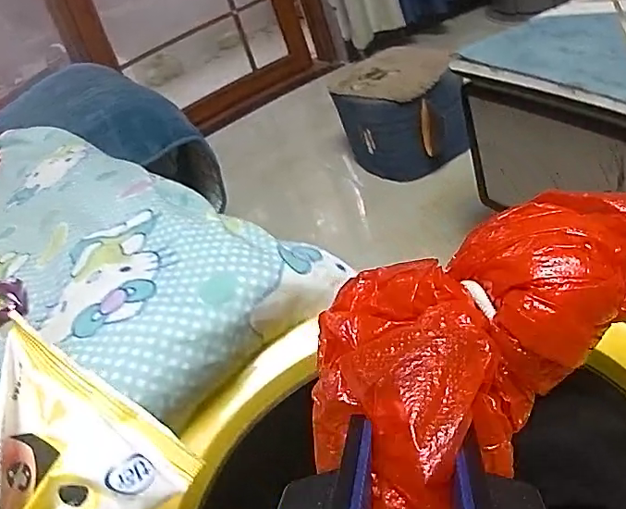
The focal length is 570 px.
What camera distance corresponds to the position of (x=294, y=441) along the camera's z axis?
0.316 metres

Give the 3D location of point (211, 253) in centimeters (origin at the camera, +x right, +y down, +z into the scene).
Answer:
(-5.6, -0.1, 31.2)

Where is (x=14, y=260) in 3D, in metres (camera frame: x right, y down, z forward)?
(-0.238, 0.001, 0.405)

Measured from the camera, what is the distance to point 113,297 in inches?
11.59

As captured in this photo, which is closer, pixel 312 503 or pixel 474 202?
pixel 312 503

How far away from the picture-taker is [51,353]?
0.519 ft

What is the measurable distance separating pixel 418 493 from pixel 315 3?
227.5 centimetres

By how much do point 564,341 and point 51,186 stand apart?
0.494 metres

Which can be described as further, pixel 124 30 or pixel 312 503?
pixel 124 30

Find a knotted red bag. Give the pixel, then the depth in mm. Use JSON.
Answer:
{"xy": [509, 326], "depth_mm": 120}

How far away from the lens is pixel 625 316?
0.125m

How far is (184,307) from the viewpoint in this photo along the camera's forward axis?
0.919ft

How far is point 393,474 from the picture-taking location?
105 mm

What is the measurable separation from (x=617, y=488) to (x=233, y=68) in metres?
2.190

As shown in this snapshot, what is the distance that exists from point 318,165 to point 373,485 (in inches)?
60.58

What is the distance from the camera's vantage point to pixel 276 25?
2.206 m

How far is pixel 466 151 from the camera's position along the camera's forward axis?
4.597 feet

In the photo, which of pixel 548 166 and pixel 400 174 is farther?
pixel 400 174
